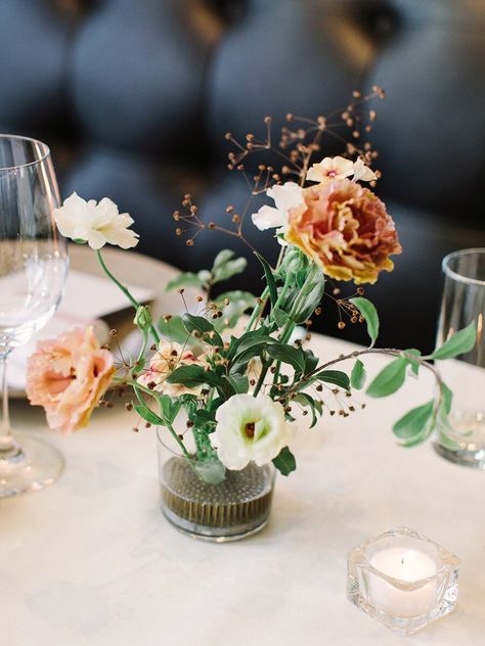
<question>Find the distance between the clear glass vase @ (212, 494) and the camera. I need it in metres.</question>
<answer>0.980</answer>
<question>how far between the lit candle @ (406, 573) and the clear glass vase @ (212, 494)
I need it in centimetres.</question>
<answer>14.6</answer>
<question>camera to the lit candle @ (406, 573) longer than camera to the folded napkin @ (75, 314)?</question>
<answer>no</answer>
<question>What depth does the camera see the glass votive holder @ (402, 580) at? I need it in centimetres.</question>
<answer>90.5</answer>
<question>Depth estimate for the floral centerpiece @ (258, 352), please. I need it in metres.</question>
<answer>0.908</answer>
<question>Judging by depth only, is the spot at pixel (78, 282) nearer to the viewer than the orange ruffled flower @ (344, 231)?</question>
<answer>no</answer>
